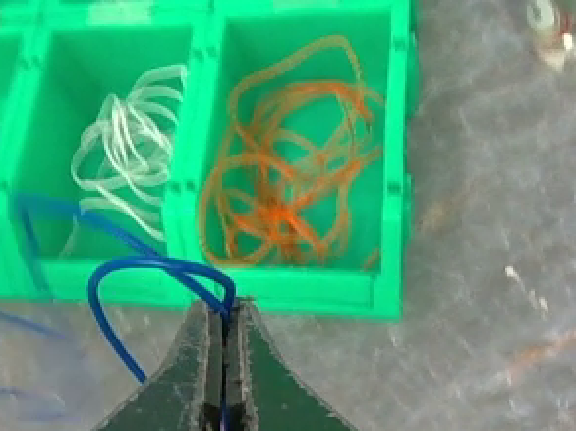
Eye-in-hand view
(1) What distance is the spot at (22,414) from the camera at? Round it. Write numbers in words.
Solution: Forty-eight centimetres.
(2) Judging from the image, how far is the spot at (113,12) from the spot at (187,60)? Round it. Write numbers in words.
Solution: Six centimetres.
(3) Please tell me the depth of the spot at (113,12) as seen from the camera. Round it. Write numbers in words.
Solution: Forty-nine centimetres.
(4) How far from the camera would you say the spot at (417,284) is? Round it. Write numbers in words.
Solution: Forty-six centimetres.
